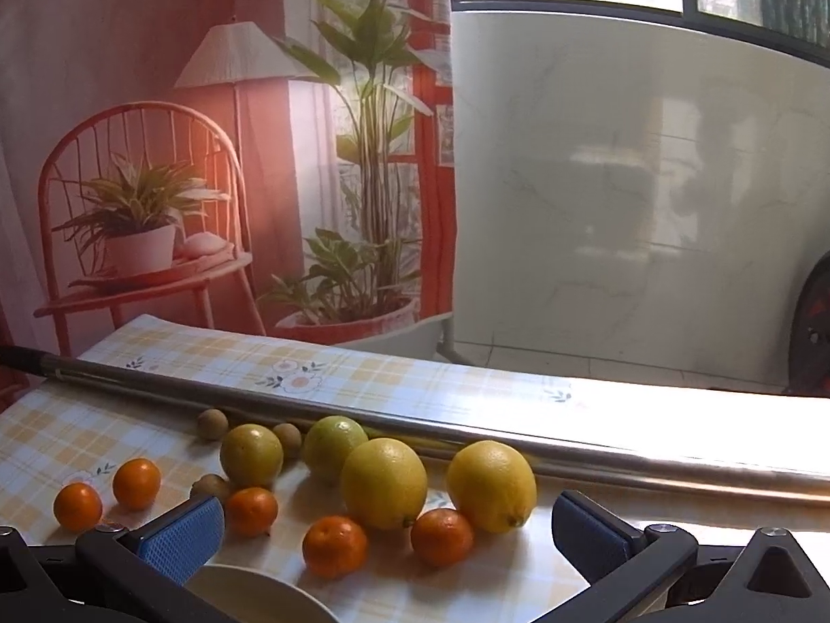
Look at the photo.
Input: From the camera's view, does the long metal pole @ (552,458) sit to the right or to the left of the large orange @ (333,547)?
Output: right
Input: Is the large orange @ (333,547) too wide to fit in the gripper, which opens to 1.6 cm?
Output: yes
